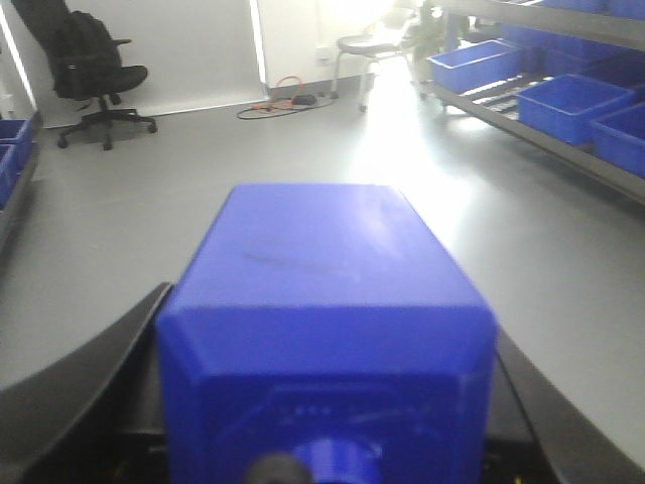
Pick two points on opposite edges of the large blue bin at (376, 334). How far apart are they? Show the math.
True size ≈ 4.8 cm
Edge pixels: (157, 334), (495, 334)
Size in pixels = 495 - 157 = 338 px
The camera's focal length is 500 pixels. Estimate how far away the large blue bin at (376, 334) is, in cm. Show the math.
Distance = focal length · true size / size in pixels = 500 · 4.8 / 338 = 7.1 cm
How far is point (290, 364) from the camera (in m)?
0.066
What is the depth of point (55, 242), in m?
2.229
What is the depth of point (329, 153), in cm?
289.1
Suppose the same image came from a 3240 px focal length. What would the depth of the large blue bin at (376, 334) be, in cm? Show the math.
Distance = focal length · true size / size in pixels = 3240 · 4.8 / 338 = 46.0 cm
